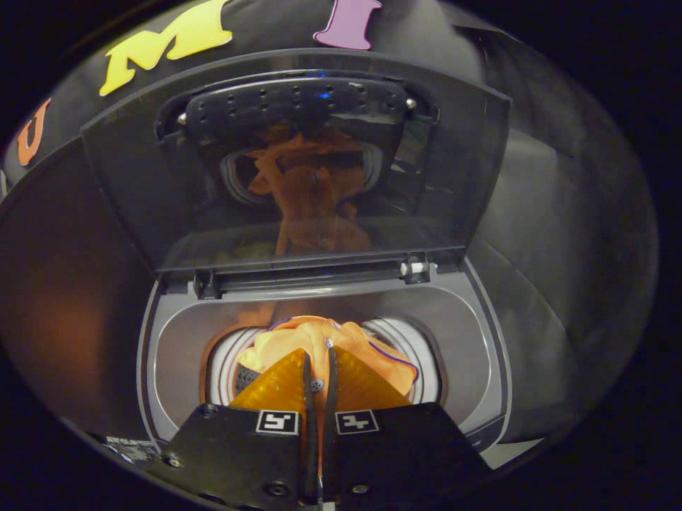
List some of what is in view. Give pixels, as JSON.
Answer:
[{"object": "top-loading washing machine", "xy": [182, 348]}, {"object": "orange garment", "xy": [288, 341]}]

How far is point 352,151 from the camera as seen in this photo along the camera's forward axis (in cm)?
16.1

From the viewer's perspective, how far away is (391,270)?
25.4 centimetres

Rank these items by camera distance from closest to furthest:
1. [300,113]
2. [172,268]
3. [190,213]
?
[300,113] < [190,213] < [172,268]

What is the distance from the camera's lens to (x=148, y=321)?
0.621 ft

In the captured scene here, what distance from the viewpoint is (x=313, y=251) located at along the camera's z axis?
9.25 inches

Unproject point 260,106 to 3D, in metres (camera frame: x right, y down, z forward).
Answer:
(-0.052, -0.117, 0.116)

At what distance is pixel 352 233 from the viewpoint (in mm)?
226

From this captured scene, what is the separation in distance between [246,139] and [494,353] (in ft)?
1.028

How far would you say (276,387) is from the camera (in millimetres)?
87

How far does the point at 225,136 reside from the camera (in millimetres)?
129

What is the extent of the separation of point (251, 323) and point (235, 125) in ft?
0.717

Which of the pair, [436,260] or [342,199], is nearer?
[342,199]

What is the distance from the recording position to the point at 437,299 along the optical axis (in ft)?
0.754

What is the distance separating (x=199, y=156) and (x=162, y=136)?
0.043m

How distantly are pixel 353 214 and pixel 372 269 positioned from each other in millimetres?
79

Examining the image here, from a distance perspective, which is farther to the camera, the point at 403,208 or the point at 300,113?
the point at 403,208

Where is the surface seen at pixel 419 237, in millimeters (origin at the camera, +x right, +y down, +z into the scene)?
(86, -23, 241)
